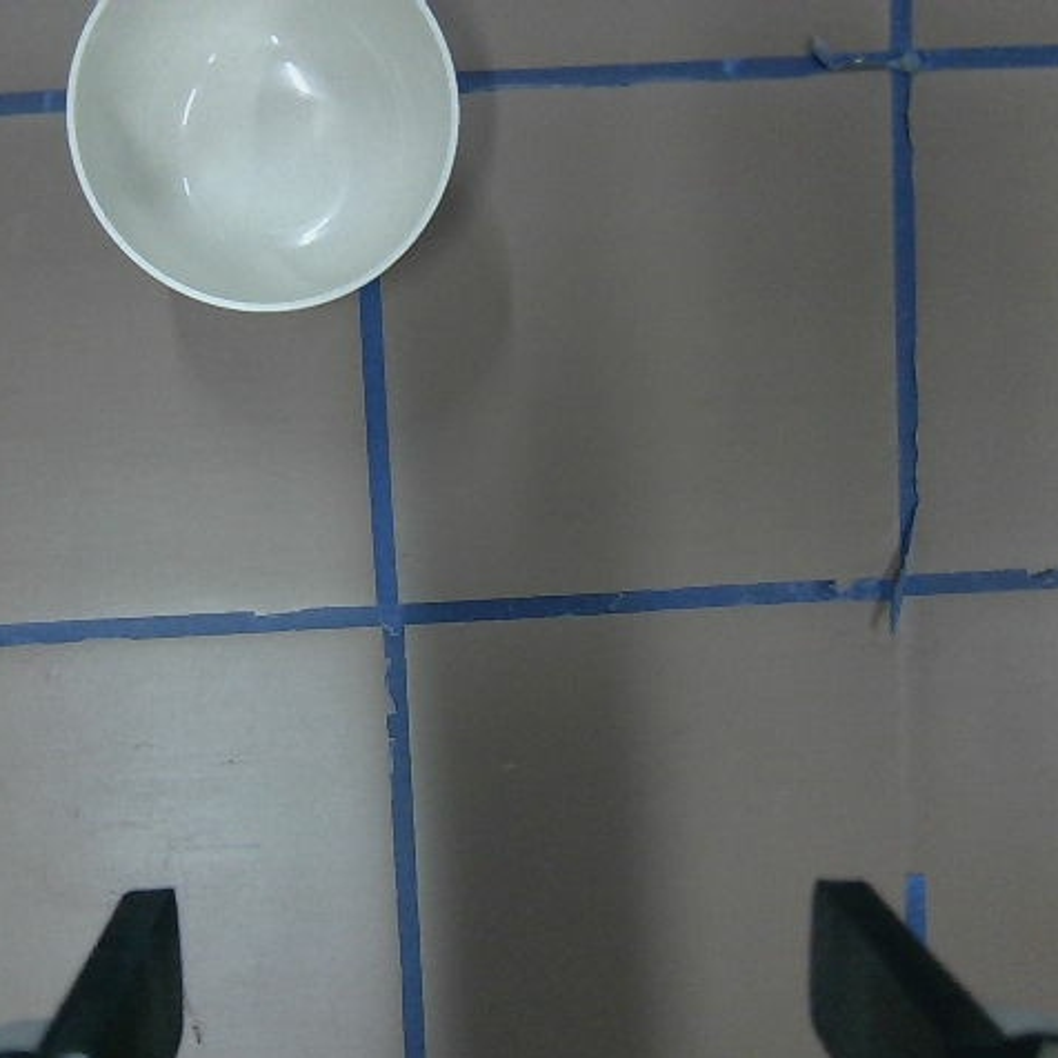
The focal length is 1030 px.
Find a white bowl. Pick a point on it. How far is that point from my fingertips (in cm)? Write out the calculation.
Where the fingertips would meet: pixel (488, 907), depth ~ 16.0 cm
White bowl: pixel (265, 145), depth ~ 45.2 cm
Ahead = object depth - fingertip depth = 45.2 - 16.0 = 29.2 cm
Right of the fingertips ~ -7.5 cm
Down from the fingertips ~ -22.9 cm
Distance = sqrt(ahead**2 + right**2 + down**2) = sqrt(29.2**2 + (-7.5)**2 + (-22.9)**2) = 37.9 cm
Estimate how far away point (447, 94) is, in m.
0.39
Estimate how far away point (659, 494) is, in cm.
47.2
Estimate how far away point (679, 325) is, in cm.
46.7
